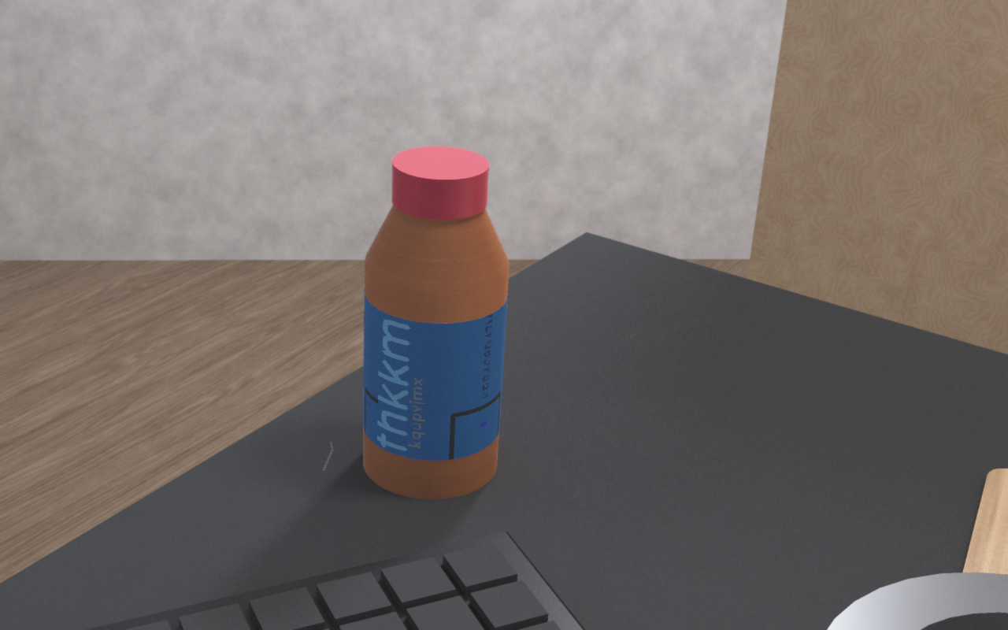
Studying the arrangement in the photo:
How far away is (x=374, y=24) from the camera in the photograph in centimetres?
258.4

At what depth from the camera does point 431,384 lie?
0.437 m

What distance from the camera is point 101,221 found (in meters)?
2.688

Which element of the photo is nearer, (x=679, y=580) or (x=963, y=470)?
(x=679, y=580)

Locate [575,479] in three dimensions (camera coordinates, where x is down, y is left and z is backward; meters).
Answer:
(0.056, -0.024, -0.472)

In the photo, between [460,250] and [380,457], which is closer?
[460,250]

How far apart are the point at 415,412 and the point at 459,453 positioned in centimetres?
2.2

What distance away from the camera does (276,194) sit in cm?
270.7

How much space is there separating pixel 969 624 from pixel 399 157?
8.41 inches

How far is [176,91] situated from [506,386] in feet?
7.219

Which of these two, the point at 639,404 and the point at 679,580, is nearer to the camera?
the point at 679,580

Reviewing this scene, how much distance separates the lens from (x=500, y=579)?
0.388m

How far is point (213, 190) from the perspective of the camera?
105.81 inches

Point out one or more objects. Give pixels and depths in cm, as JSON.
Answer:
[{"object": "bottle", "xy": [434, 329], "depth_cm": 42.8}]

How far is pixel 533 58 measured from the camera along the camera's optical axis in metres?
2.651

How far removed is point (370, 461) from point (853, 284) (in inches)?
19.79

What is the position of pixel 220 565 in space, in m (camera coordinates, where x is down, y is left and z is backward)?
(0.076, 0.086, -0.418)

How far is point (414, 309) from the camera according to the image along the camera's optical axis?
1.399 ft
